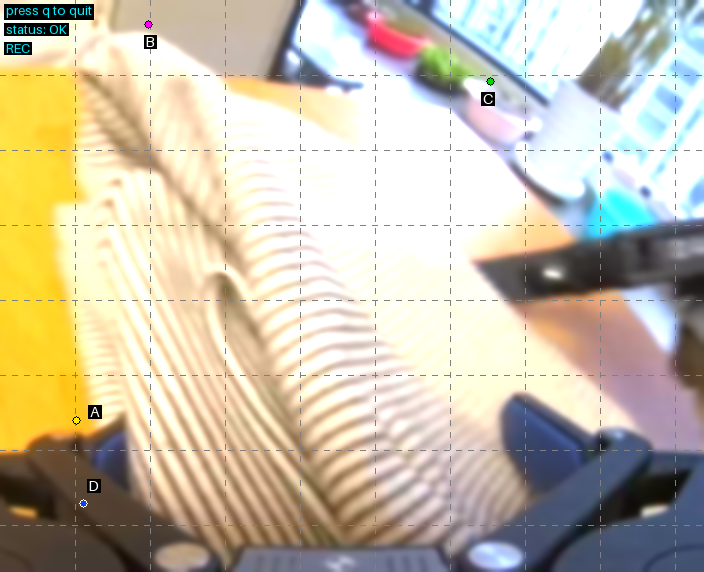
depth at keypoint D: 2.7 inches
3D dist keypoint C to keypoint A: 98.2 inches
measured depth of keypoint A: 5.9 inches
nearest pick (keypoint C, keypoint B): keypoint B
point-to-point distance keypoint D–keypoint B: 23.6 inches
